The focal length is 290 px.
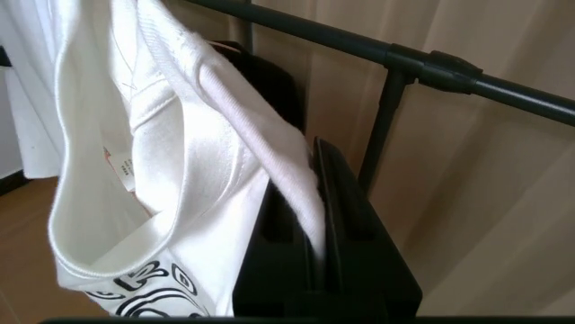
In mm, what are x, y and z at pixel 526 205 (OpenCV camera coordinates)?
(382, 69, 450)

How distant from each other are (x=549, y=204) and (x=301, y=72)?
473 mm

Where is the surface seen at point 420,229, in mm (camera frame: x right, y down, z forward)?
(297, 146, 633)

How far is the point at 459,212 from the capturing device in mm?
541

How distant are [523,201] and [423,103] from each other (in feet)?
0.716

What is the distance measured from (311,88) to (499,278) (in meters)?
0.534

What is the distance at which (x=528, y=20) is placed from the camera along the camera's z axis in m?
0.326

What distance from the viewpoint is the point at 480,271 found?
1.936 ft

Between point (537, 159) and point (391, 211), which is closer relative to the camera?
point (537, 159)

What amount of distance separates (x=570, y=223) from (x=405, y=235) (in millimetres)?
299

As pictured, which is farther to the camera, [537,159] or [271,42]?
[271,42]

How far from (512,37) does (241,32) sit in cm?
50.2

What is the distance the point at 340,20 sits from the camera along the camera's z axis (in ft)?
1.531

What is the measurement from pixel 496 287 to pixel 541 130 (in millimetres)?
373

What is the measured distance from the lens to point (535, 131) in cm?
38.5

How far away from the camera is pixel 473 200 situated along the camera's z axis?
50.6 centimetres

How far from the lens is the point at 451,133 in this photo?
46.5 centimetres

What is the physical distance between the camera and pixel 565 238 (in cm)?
44.1

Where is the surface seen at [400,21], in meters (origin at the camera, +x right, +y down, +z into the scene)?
(0.165, -0.200, 0.411)

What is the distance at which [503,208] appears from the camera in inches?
18.83
